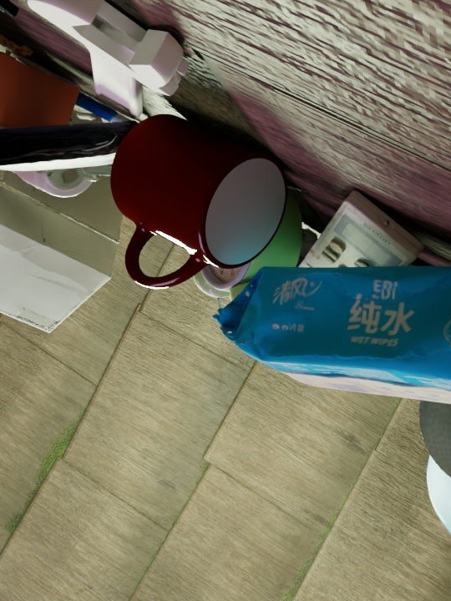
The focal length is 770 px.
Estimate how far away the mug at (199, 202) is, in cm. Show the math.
Endpoints: (112, 195), (287, 195)
Actual span: about 10.7 cm
Span in the image = 287 - 112 = 175 px
Depth = focal length * actual span / span in the image = 770 * 10.7 / 175 = 47.1 cm
